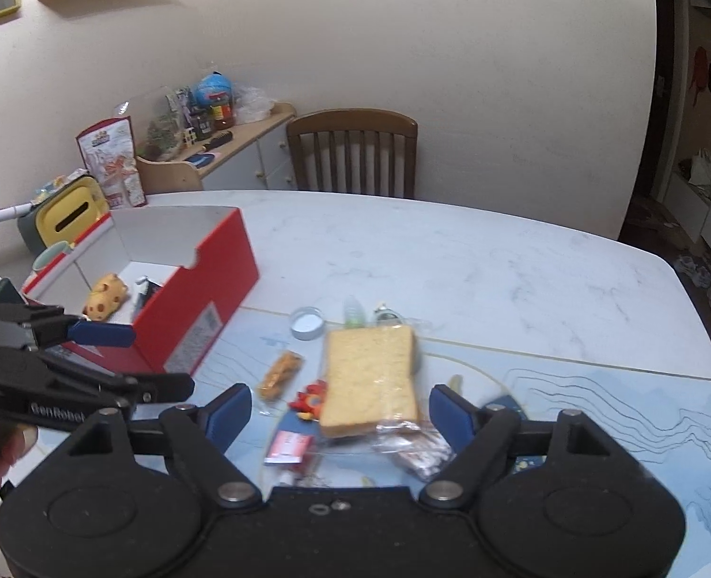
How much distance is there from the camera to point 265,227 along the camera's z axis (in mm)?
567

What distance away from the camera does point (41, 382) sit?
4.17 inches

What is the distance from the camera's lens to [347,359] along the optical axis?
0.302m

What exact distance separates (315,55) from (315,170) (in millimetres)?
433

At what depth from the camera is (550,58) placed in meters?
0.811

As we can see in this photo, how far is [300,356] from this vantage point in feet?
1.142

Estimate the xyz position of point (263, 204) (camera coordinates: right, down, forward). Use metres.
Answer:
(-0.171, -0.161, 0.634)

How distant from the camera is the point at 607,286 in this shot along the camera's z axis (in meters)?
0.405

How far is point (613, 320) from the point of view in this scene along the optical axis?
36.0 cm

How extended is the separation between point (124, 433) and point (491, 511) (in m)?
0.081

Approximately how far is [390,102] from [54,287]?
3.583ft

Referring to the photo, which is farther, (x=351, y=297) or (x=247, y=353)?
(x=351, y=297)

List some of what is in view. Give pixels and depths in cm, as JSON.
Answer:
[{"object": "bagged bread", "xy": [370, 374], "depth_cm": 28.5}]

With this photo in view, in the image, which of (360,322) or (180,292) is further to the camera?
(360,322)

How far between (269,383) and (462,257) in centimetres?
30.5

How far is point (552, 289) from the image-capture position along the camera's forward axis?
410mm

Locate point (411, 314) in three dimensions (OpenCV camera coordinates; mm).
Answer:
(64, 28, 396)

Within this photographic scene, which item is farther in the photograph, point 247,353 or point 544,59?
point 544,59
